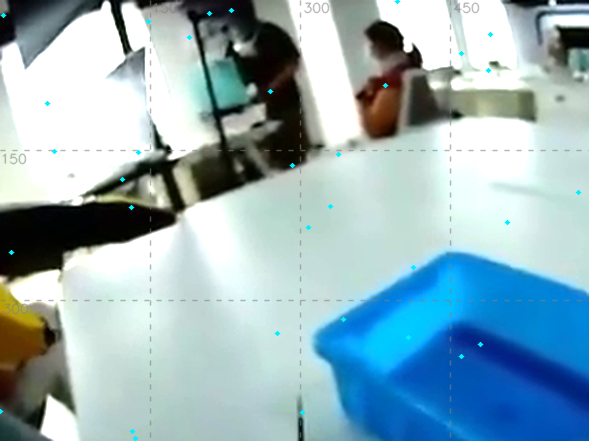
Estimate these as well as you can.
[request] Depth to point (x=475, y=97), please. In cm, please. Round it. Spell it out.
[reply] three hundred centimetres
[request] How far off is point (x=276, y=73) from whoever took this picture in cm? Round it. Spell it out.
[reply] two hundred forty centimetres
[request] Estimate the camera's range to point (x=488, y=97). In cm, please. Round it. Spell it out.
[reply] two hundred ninety centimetres
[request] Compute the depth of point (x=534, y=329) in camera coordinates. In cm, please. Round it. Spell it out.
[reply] twenty-one centimetres
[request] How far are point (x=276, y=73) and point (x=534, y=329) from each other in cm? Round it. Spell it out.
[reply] two hundred forty-one centimetres
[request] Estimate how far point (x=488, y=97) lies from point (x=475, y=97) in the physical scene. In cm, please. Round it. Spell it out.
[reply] thirteen centimetres
